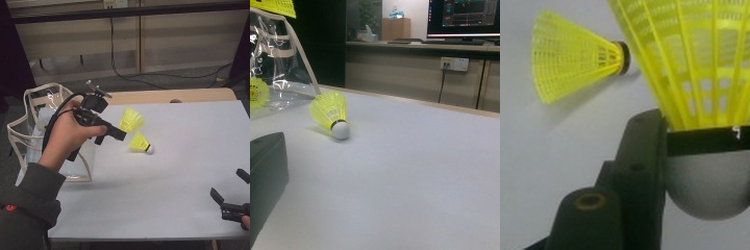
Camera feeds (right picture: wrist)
> I'm wondering how far the skirt at (701, 23) is from pixel (609, 137). Answer in a sentence.
Measured point to point, pixel (609, 137) and the skirt at (701, 23) are 22.1 cm apart.
> I'm wondering how far pixel (592, 18) is from pixel (514, 176). Answer in a sentence.
Measured point to point, pixel (514, 176) and pixel (592, 18) are 14.3 cm apart.
> I'm wondering how far pixel (548, 162) is from pixel (692, 238). Answer in a sentence.
Measured point to point, pixel (692, 238) and pixel (548, 162) are 12.1 cm apart.
> I'm wondering how far pixel (500, 68) is from pixel (609, 100). Answer in a sentence.
Measured point to point, pixel (609, 100) and pixel (500, 68) are 8.4 cm apart.
> Depth of pixel (609, 100) from the viewer? Answer in a sentence.
In this image, the depth of pixel (609, 100) is roughly 30.1 cm.
